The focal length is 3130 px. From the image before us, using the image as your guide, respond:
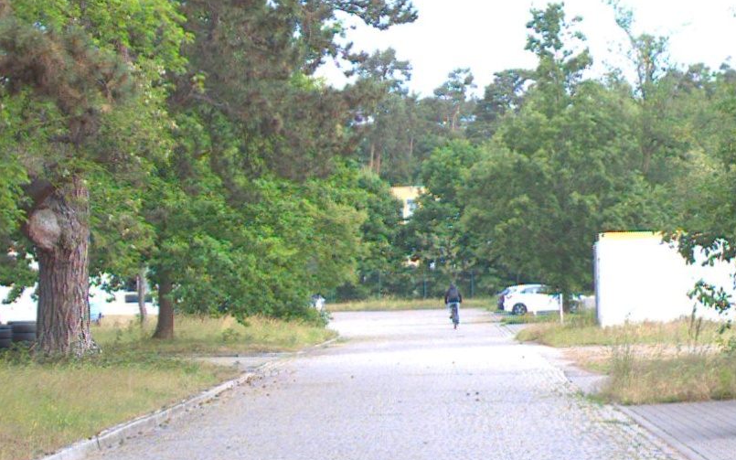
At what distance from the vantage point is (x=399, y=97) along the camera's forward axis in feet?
201

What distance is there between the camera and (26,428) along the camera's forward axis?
1227 inches

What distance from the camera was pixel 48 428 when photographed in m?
31.9

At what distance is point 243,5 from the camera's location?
48.2 meters

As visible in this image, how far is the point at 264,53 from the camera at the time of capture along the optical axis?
46671mm

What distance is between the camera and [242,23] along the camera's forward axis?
1930 inches

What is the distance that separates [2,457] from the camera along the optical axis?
27918mm

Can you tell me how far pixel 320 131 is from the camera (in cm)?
5945

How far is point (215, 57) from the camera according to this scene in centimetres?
4700
